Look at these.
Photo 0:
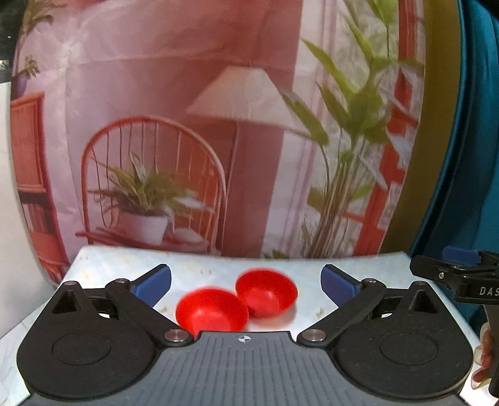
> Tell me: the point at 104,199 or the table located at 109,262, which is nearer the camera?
table located at 109,262
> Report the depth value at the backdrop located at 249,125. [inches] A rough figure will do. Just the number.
20
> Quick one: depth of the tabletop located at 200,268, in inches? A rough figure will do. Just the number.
20
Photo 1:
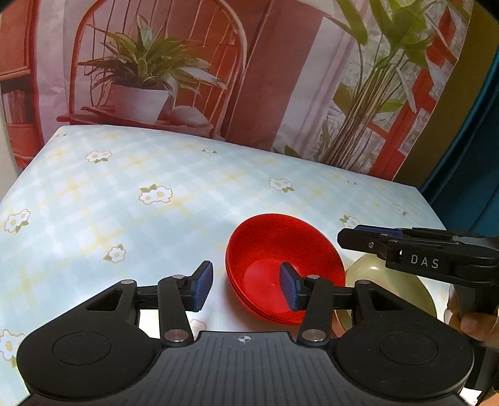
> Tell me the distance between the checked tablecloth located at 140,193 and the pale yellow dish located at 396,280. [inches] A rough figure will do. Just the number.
14
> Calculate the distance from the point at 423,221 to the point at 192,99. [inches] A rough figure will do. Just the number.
25
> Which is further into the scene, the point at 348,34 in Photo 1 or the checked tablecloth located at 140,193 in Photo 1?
point at 348,34 in Photo 1
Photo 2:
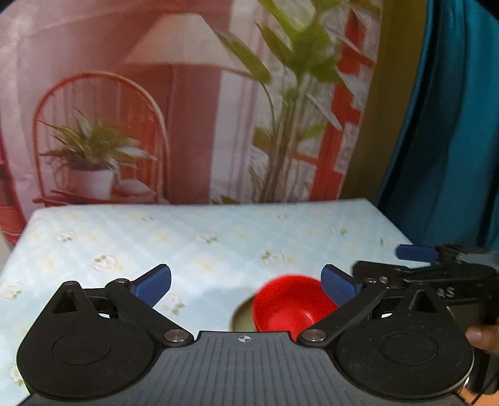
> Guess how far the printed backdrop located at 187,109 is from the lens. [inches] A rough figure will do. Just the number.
19
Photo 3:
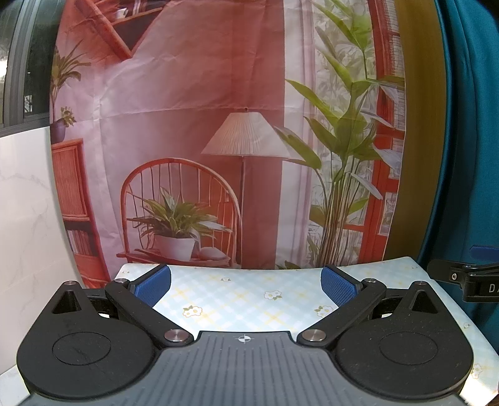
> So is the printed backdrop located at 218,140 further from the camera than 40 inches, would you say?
No
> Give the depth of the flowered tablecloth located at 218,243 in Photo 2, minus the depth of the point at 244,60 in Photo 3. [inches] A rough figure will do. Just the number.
-4
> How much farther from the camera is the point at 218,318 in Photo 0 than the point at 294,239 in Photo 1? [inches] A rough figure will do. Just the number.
6
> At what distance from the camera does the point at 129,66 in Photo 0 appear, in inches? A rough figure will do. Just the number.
16
